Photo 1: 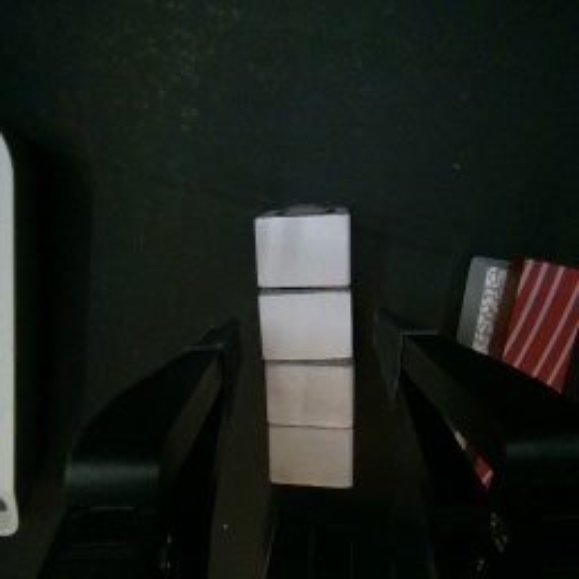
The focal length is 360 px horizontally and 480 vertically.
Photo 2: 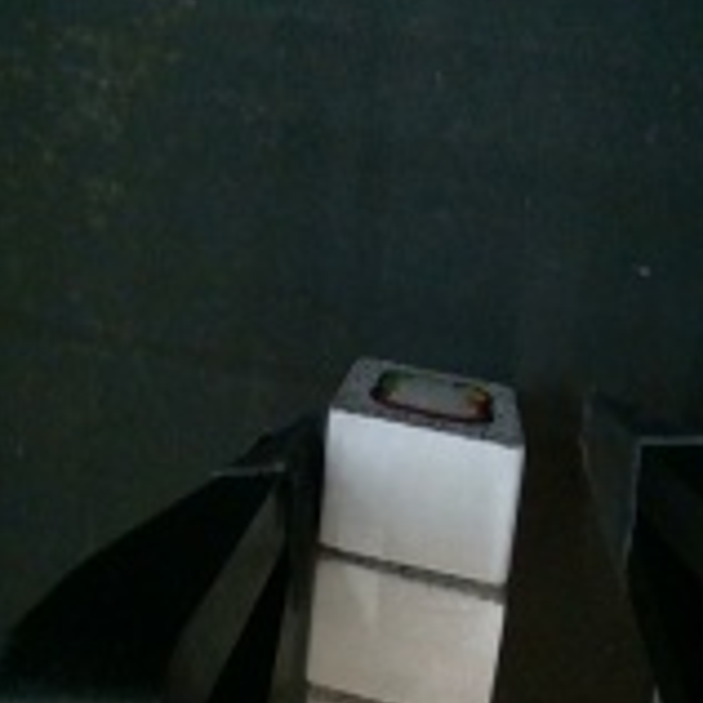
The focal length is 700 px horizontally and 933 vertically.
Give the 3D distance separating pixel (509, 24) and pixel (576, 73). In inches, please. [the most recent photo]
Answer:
My estimate is 0.6 inches.
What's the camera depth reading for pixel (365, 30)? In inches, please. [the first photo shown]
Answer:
Looks like 6.1 inches.
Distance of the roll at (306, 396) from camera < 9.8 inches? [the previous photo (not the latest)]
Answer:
Yes
